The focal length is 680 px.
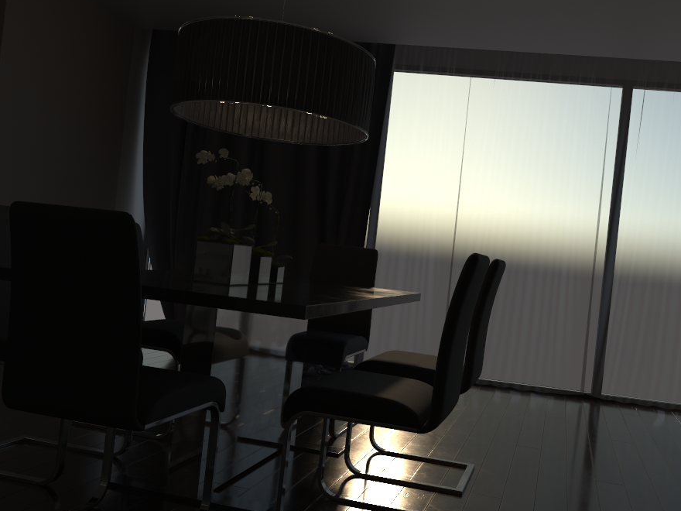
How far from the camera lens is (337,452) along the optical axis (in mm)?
3121

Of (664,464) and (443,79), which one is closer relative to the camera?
(664,464)

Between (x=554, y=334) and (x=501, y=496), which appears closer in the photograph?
(x=501, y=496)

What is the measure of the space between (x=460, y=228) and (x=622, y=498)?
111 inches

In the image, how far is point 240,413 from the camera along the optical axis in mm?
2680

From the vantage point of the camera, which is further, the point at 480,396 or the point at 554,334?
the point at 554,334

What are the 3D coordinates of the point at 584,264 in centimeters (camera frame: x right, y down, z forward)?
(188, 7, 510)

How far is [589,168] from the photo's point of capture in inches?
201

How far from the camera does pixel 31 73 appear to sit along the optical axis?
449 cm

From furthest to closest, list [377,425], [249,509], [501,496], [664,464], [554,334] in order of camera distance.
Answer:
[554,334], [664,464], [501,496], [249,509], [377,425]

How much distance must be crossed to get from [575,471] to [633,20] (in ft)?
8.69

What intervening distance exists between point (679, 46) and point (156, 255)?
13.9 feet

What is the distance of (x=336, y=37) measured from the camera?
2.53 meters

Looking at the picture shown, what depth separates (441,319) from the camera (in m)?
5.35

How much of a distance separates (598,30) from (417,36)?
1245mm

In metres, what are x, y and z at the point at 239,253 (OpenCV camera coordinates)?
(-0.37, -0.01, 2.54)

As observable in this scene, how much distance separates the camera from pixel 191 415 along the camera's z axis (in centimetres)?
245

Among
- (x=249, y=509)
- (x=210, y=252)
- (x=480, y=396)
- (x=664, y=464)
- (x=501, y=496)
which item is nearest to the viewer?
(x=249, y=509)

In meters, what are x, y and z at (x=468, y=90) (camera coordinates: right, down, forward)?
(1.02, -1.32, 5.36)

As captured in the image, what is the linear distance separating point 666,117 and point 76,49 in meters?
4.29

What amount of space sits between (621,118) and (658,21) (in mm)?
1244

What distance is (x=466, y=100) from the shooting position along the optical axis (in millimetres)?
5346

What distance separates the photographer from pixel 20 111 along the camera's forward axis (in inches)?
174
